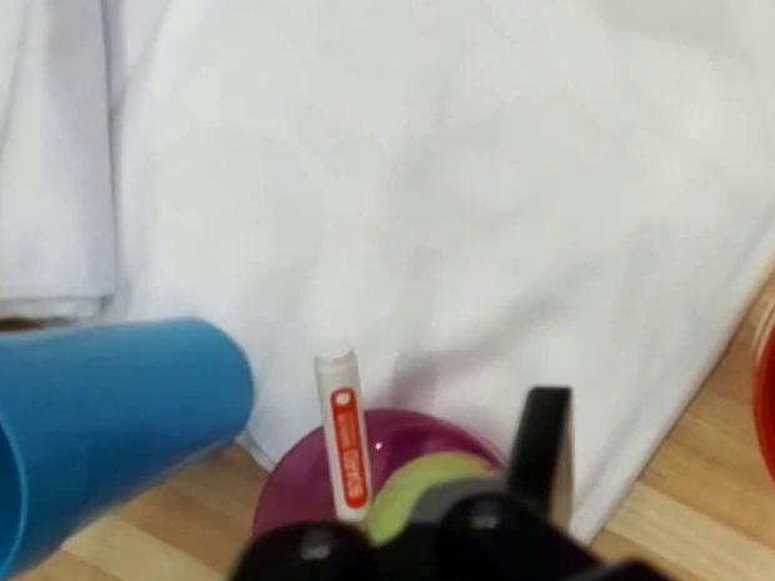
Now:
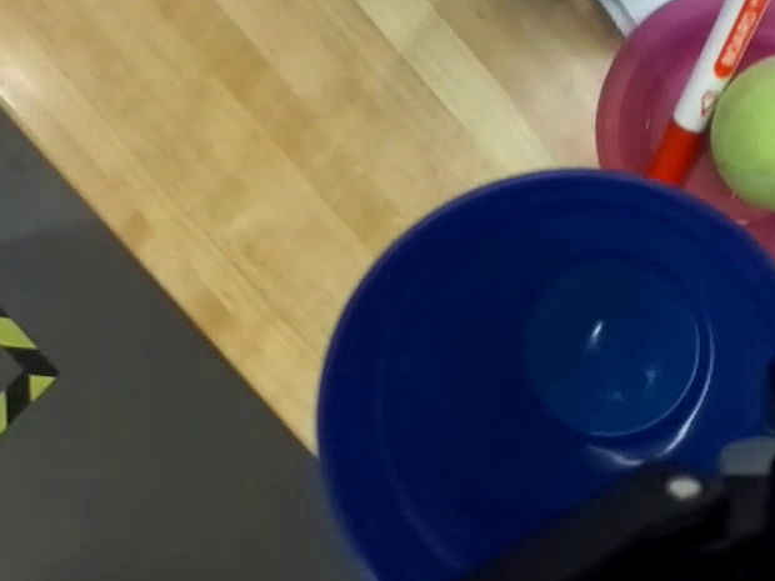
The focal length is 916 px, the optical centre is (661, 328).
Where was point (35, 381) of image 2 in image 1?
out of view
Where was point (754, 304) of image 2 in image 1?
moved
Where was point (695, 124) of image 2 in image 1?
hidden
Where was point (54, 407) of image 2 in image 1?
out of view
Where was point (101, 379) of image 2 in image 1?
out of view
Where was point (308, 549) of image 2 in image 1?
out of view
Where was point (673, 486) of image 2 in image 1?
on the gripper
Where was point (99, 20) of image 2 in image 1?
out of view
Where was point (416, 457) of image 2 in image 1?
out of view
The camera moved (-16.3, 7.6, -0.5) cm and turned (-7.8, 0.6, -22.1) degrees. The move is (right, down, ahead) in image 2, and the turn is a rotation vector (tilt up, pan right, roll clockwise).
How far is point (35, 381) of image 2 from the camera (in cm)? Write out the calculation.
Same point in image 1: out of view, so can't triangulate
Estimated depth: about 164.9 cm
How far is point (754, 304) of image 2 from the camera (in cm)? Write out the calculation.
Same point in image 1: it moved, so can't triangulate
Estimated depth: about 19.4 cm
